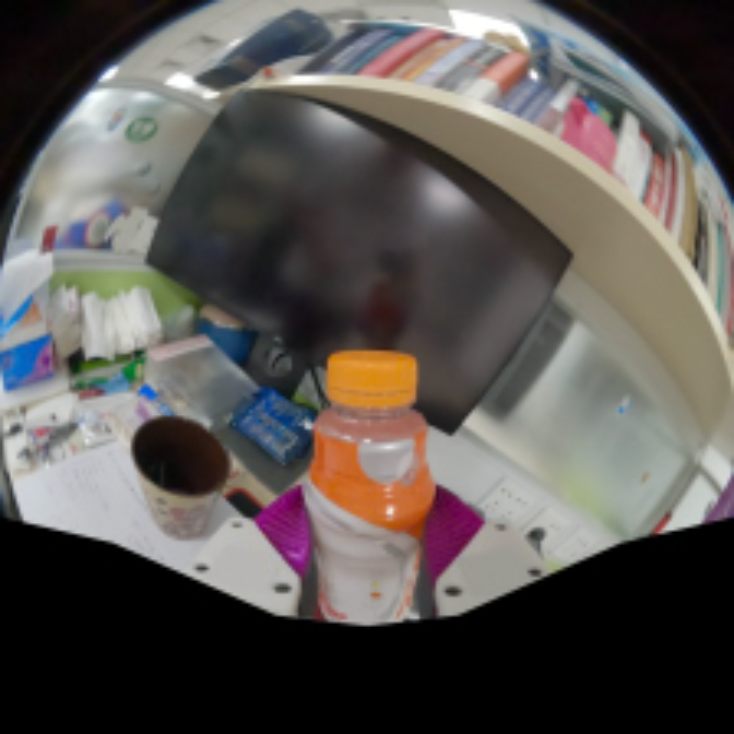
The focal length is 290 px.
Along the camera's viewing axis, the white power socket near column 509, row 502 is 41.3cm out.
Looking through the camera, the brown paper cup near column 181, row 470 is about 23.6cm away.
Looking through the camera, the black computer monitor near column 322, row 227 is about 31.7cm away.
